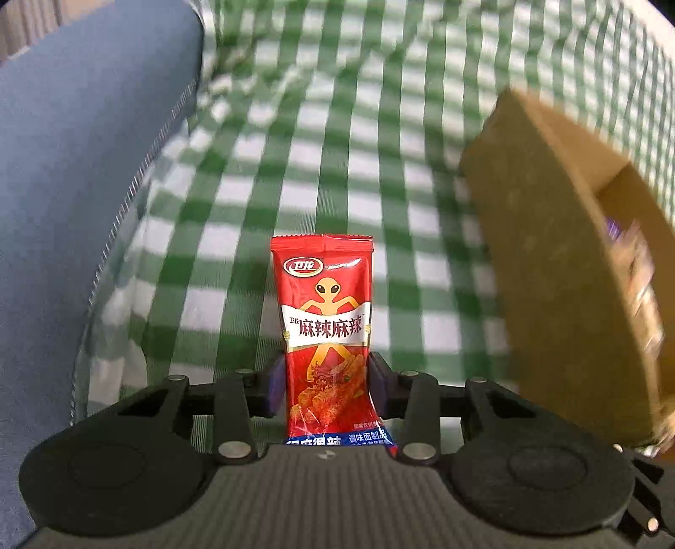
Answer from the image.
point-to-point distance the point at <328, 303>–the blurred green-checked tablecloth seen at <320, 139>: 9.2 in
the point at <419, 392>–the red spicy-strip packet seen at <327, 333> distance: 2.9 in
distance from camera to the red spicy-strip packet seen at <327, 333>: 6.0 in
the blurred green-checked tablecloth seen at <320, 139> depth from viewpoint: 12.5 in
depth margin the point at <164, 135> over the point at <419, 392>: 6.9 in
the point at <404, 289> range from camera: 10.2 in
